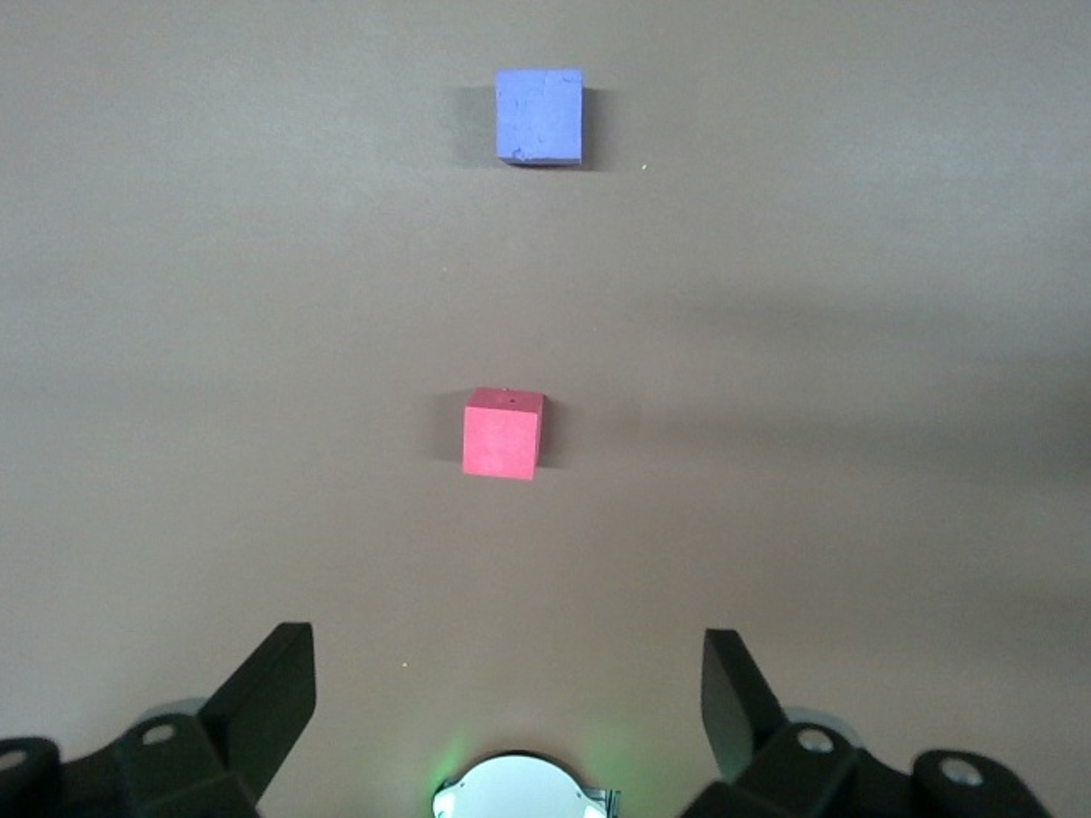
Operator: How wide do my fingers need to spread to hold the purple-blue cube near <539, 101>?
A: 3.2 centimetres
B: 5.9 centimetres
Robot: B: 5.9 centimetres
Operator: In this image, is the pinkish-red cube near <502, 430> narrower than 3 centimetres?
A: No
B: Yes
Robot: A: No
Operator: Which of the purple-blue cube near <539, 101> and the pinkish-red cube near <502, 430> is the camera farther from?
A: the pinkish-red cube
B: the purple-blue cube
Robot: A: the pinkish-red cube
